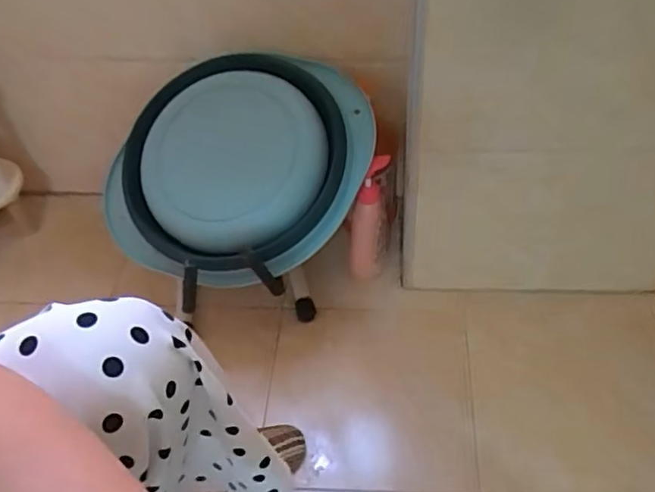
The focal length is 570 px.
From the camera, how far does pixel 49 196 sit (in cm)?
113.5

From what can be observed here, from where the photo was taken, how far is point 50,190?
1.155 m

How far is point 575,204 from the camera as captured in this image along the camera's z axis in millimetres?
802

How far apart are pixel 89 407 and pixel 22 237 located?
0.889 meters

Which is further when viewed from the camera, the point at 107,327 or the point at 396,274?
the point at 396,274

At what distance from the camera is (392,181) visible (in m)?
0.982

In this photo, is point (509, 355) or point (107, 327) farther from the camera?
point (509, 355)

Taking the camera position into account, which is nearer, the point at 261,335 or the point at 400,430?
the point at 400,430

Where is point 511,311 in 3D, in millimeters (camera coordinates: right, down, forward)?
(296, 105, 904)

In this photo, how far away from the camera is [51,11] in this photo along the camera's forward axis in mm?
941

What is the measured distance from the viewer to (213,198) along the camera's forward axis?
83.4 centimetres

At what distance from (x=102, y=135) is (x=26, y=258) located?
0.278 metres

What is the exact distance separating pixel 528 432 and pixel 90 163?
896 mm

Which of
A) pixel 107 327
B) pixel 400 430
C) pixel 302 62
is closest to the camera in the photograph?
pixel 107 327

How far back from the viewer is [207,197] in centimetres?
83.8

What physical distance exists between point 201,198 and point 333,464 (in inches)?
16.53

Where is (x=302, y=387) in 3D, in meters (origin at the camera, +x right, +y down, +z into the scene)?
(-0.038, 0.215, 0.855)

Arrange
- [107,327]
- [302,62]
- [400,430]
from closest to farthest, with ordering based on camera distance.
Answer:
1. [107,327]
2. [400,430]
3. [302,62]

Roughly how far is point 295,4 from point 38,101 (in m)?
0.488

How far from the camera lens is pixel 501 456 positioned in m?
0.744

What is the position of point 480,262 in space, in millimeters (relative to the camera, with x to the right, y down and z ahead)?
(247, 27, 911)

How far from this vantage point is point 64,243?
3.638ft

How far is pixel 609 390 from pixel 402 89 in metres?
0.556
